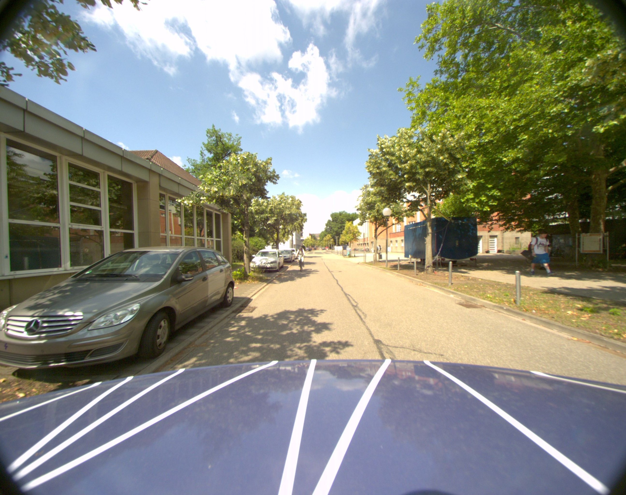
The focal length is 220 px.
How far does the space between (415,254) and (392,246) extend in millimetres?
31977

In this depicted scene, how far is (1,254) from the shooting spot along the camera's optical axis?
4.66 m

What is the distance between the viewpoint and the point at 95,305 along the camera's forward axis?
114 inches

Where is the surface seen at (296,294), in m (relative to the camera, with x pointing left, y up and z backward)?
(0.63, -1.63, -7.99)

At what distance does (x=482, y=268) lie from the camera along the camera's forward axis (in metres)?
12.2

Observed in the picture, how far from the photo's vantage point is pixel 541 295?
19.9 ft

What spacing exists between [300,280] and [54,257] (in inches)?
340

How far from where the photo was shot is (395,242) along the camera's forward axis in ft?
146

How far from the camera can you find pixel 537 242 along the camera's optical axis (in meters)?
8.88

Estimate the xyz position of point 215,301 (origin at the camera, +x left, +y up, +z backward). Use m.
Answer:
(2.32, -1.20, -5.14)

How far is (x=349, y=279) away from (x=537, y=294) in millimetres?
6692

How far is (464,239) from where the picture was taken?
1301 cm

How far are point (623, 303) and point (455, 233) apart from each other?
27.1ft

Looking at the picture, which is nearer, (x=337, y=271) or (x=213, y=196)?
(x=213, y=196)

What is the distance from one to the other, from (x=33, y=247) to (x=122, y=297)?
4.91m

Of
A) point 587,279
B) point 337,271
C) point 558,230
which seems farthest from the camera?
point 558,230

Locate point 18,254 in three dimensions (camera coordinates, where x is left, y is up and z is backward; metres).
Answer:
(7.44, -0.13, -5.53)

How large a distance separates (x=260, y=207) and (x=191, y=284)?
14.8 m

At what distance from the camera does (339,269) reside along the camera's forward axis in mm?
16406

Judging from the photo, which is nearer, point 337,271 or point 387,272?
point 387,272

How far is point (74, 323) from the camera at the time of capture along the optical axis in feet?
8.45

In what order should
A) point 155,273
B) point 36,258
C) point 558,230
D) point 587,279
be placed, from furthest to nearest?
point 558,230 > point 587,279 > point 36,258 > point 155,273

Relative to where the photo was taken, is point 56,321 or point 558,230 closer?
point 56,321
